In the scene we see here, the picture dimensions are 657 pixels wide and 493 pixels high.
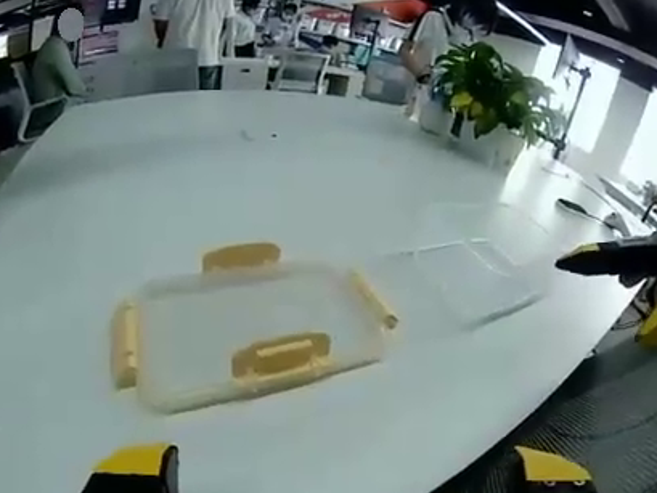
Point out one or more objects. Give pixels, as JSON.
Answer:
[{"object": "container", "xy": [253, 334]}]

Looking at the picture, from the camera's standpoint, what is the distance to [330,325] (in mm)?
248

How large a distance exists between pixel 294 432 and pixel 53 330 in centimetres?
19.5

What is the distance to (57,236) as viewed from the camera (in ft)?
0.907

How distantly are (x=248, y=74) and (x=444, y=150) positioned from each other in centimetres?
263.7

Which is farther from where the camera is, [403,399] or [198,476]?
[403,399]

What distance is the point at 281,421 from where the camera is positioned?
0.578ft

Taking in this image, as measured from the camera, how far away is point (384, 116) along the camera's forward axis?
3.473 ft

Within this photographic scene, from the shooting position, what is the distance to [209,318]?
23.2 cm

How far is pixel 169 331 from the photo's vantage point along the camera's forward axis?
21.4 centimetres

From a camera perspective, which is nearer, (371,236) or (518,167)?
(371,236)

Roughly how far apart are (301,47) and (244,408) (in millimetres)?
5384

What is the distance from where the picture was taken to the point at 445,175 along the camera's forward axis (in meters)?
0.637

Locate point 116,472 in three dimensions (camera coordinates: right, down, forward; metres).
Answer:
(-0.064, 0.062, 0.068)

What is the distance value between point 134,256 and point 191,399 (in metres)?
0.159

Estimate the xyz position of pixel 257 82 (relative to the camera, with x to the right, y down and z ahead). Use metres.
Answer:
(-0.669, -1.559, 2.906)

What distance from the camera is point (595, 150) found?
13.452ft

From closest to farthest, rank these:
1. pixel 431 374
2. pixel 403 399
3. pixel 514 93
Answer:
pixel 403 399 → pixel 431 374 → pixel 514 93
